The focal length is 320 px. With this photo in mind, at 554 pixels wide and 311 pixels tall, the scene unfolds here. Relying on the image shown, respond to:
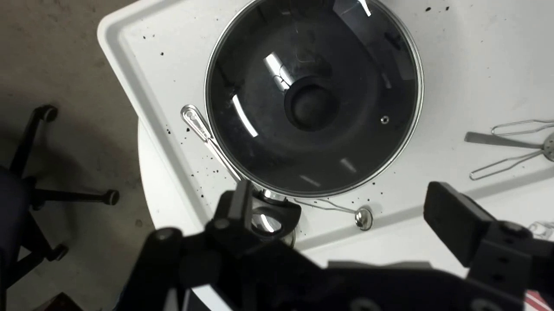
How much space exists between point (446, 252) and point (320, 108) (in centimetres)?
36.9

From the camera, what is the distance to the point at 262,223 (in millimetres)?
442

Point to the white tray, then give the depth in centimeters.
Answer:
(463,95), 46.5 centimeters

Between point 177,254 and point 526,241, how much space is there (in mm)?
117

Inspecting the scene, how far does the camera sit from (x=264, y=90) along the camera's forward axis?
47.6cm

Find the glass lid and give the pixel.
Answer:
(312, 106)

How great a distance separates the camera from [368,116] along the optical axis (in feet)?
1.48

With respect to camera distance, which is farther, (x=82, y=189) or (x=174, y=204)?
(x=82, y=189)

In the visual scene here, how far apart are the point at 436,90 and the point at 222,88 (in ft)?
1.02

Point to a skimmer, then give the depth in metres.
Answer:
(504, 141), 0.483 metres

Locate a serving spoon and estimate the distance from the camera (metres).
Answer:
(198, 125), 0.511 metres

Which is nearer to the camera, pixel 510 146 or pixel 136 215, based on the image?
pixel 510 146

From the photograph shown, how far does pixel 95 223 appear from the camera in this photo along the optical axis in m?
1.54

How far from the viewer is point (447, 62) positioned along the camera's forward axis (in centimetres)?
45.2

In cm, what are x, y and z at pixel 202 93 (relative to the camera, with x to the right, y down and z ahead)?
(-11.8, -10.0, 50.0)

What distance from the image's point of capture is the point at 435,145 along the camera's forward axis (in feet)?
1.61

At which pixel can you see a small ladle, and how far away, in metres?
(363, 219), 0.536 metres

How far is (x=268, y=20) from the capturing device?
425 mm

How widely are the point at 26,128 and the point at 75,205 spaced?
40.9 cm

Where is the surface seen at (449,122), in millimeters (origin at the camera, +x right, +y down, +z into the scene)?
(260, -52, 479)

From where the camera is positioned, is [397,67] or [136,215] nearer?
[397,67]

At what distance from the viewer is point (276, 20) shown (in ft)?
1.42
